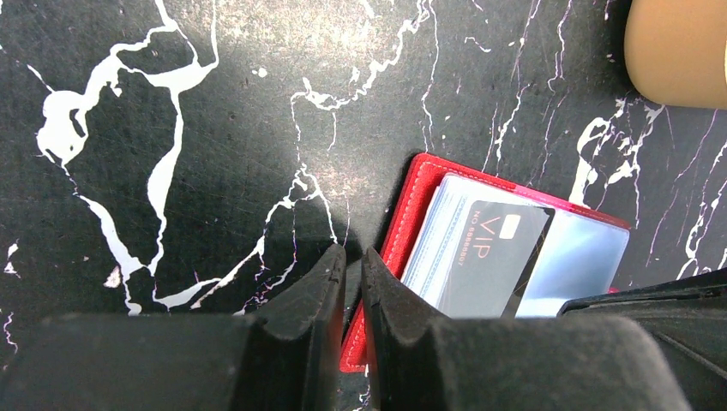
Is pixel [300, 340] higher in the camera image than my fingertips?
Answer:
No.
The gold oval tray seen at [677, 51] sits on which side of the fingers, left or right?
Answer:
Right.
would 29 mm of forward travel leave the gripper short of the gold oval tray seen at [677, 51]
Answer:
Yes.
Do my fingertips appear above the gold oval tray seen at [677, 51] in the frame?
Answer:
No.
